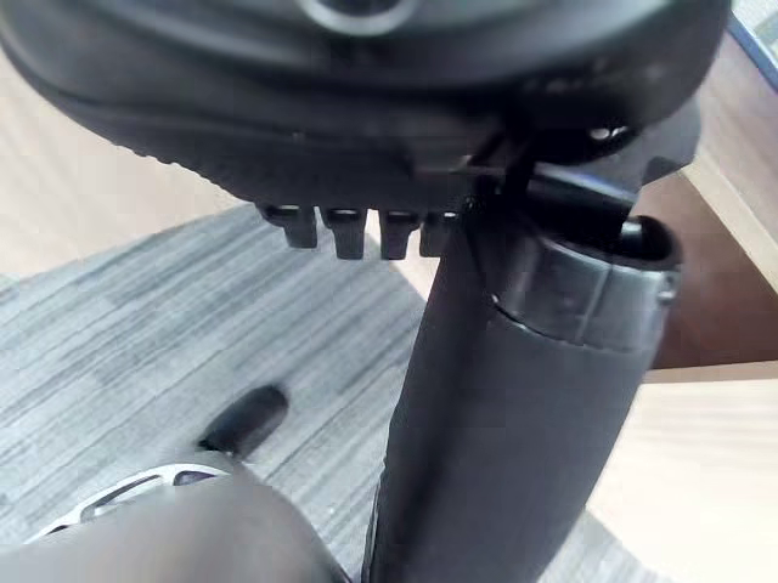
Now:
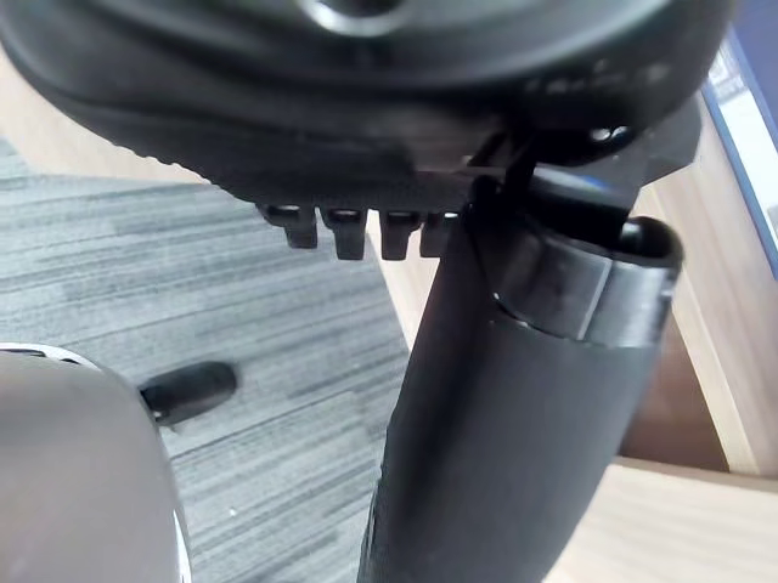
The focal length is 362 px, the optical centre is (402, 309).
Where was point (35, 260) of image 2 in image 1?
[56, 360]
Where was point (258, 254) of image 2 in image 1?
[253, 273]
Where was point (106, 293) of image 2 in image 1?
[133, 364]
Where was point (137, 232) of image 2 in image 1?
[135, 297]
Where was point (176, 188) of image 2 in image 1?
[150, 241]
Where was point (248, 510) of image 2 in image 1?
[344, 504]
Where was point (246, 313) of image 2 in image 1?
[267, 333]
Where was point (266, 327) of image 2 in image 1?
[291, 338]
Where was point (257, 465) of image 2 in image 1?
[335, 463]
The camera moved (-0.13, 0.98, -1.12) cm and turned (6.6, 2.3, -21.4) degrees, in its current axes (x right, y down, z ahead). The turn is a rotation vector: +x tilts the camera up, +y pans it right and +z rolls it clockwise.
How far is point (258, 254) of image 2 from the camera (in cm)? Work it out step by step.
Same point in image 1: (253, 273)
Lens distortion: small
With the camera's turn undone = (253, 273) rotated by (-6.6, -2.3, 21.4) degrees = (254, 259)
Disparity in y = 259 - 254 = 5 px, too small to triangulate
Estimated depth ~ 60.1 cm
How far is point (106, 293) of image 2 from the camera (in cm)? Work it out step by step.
Same point in image 1: (133, 364)
Lens distortion: small
With the camera's turn undone = (133, 364) rotated by (-6.6, -2.3, 21.4) degrees = (98, 299)
Disparity in x = 98 - 106 = -8 px, too small to triangulate
Estimated depth ~ 50.8 cm
